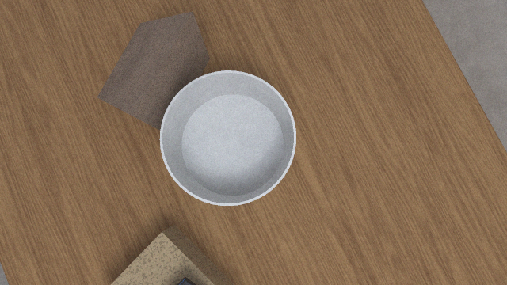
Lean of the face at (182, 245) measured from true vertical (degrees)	0
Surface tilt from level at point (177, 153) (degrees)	86
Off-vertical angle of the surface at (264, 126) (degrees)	90
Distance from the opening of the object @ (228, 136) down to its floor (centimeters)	7.1
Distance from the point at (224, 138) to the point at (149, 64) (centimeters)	12.5
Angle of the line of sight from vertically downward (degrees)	6
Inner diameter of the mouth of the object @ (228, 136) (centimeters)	12.9
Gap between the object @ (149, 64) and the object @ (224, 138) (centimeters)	0.8
